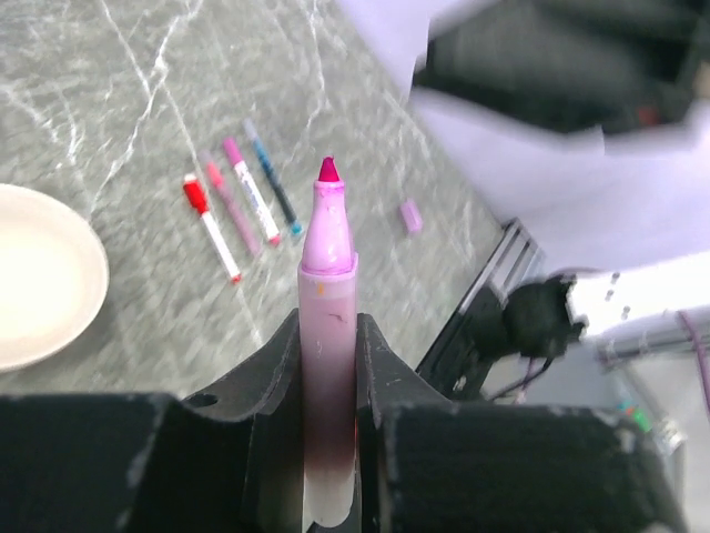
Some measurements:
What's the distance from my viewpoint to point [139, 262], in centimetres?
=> About 36.2 centimetres.
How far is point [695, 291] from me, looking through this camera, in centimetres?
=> The depth is 41.2 centimetres.
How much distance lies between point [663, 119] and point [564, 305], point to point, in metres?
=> The distance is about 0.345 metres.
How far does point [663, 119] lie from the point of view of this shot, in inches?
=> Estimated at 6.2 inches.
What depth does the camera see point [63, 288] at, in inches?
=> Close to 12.0 inches.
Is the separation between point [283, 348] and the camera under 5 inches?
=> Yep.
